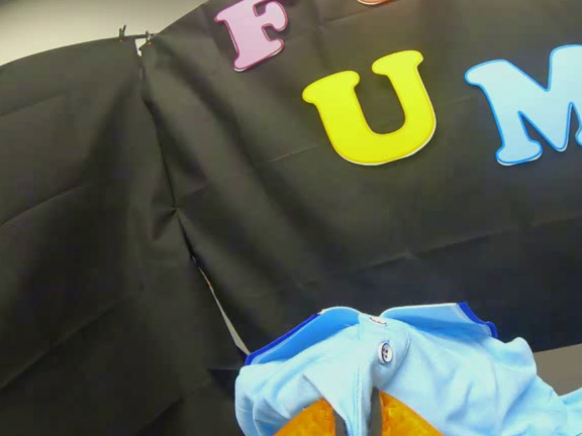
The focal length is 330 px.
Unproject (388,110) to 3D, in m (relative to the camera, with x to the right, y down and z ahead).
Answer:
(0.233, -0.325, 0.789)

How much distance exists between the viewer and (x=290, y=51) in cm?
86.0

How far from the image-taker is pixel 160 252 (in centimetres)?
92.1

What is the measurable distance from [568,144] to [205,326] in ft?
3.735

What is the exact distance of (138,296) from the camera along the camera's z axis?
83.2 centimetres

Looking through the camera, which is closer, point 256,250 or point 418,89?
point 418,89

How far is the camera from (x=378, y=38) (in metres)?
0.753

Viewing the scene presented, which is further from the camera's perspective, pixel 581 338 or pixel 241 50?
pixel 241 50

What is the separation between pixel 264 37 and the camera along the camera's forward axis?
0.879 meters

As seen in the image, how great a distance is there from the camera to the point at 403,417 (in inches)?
3.81

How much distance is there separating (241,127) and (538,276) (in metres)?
0.945

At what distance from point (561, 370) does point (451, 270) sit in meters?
0.624

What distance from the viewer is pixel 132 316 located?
0.798 metres

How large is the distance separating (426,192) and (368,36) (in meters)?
0.524

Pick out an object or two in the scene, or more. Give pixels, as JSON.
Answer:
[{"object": "pale wall", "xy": [94, 9]}]

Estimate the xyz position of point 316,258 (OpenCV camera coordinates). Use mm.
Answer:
(71, 130, 916)

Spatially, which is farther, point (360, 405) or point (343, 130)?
point (343, 130)

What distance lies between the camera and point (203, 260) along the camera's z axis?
0.984m
